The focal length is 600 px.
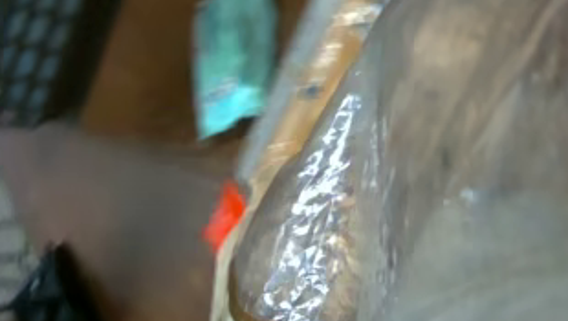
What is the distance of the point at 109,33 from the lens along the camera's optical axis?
2.243 feet

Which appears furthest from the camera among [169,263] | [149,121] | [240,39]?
[149,121]

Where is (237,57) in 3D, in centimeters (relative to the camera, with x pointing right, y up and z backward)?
(-3.2, 7.3, -42.6)

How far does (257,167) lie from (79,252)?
0.34m

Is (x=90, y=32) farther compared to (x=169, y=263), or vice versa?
(x=90, y=32)

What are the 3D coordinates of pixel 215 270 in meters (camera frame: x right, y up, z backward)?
(-0.049, -0.081, -0.451)

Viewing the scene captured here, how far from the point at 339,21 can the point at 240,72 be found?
0.10 metres

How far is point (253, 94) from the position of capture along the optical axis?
16.19 inches

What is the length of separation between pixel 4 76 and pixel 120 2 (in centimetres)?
14.1

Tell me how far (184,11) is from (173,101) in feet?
0.28

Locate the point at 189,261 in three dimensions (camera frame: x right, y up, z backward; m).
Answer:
(-0.073, -0.080, -0.485)

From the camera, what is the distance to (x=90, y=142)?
0.67 metres

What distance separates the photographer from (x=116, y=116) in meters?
0.64

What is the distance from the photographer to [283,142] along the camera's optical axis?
0.36 metres

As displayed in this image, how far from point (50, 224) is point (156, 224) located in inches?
9.65

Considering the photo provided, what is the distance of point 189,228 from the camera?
492 mm

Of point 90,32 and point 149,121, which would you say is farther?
point 90,32

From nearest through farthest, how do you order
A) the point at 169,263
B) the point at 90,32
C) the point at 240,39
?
the point at 240,39, the point at 169,263, the point at 90,32

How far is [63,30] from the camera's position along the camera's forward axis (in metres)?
0.65

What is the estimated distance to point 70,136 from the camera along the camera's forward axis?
717 millimetres

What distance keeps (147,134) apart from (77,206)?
0.15 meters

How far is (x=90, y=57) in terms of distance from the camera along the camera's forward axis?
2.300 ft
